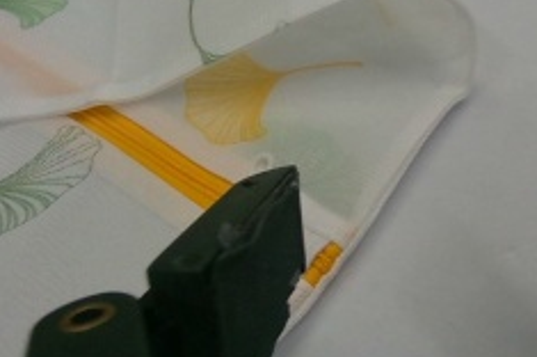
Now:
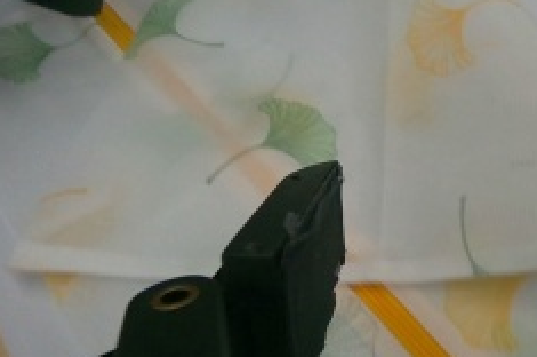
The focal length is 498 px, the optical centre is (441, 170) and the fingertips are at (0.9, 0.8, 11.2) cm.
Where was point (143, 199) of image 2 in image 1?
out of view
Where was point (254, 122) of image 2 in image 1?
out of view
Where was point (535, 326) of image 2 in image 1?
[290, 114]
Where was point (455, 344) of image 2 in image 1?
[194, 144]
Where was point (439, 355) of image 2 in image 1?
[174, 157]
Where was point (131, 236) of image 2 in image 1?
out of view
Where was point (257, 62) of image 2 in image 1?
out of view
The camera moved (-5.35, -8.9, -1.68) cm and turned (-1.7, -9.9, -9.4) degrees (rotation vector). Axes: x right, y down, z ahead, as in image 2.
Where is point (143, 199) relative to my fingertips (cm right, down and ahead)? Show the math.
Same point in image 1: out of view, so can't triangulate
Depth by eye ≈ 23.0 cm
Right of the camera = (x − centre x) × depth ÷ focal length = (143 − 441) × 23.0 ÷ 498 = -13.8 cm
Down from the camera = (y − centre y) × depth ÷ focal length = (199 − 170) × 23.0 ÷ 498 = 1.3 cm
From the fingertips = (right, down, depth) − fingertips = (-13.8, 1.3, 23.0) − (0.9, 0.8, 11.2) = (-14.7, 0.5, 11.8) cm
Between the fingers? no
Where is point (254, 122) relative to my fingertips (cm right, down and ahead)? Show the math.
Same point in image 1: out of view, so can't triangulate
Depth by eye ≈ 25.3 cm
Right of the camera = (x − centre x) × depth ÷ focal length = (254 − 441) × 25.3 ÷ 498 = -9.5 cm
Down from the camera = (y − centre y) × depth ÷ focal length = (122 − 170) × 25.3 ÷ 498 = -2.4 cm
From the fingertips = (right, down, depth) − fingertips = (-9.5, -2.4, 25.3) − (0.9, 0.8, 11.2) = (-10.4, -3.2, 14.1) cm
Between the fingers? no
